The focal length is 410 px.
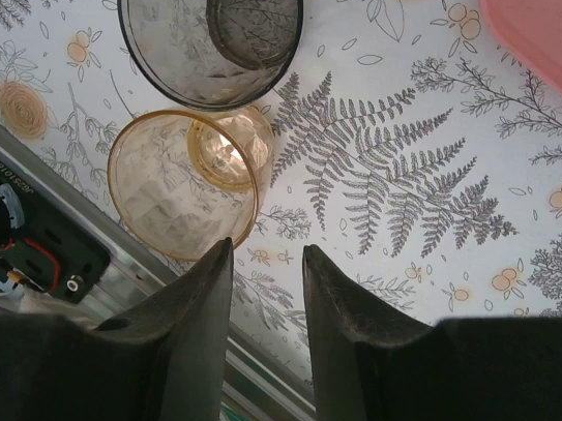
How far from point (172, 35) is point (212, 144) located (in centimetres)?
7.6

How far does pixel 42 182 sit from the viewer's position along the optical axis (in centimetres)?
29.5

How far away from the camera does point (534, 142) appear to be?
0.215m

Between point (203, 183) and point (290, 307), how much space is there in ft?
0.355

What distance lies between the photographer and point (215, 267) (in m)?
0.115

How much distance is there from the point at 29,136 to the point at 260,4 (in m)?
0.190

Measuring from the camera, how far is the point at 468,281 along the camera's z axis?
0.840ft

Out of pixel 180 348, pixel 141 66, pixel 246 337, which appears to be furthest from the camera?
pixel 246 337

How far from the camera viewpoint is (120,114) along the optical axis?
0.260m

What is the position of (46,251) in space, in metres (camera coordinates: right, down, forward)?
(-0.181, 0.032, 0.308)

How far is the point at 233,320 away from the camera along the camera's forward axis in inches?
12.21

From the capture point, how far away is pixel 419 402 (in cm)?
4.3

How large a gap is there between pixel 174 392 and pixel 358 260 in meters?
0.214

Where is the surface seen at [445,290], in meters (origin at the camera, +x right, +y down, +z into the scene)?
(0.105, 0.051, 0.262)

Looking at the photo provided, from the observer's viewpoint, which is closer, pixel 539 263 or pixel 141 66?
pixel 141 66

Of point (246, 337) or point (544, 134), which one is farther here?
point (246, 337)

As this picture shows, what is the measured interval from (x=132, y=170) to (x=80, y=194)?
11.4 centimetres

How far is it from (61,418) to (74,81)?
0.269 m

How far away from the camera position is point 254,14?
0.709 ft

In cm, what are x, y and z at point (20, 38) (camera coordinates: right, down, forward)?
(-16.8, -11.1, 25.3)

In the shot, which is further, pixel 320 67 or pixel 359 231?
pixel 359 231

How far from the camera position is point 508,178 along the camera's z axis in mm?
225

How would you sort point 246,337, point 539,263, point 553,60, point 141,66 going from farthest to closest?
point 246,337, point 539,263, point 553,60, point 141,66
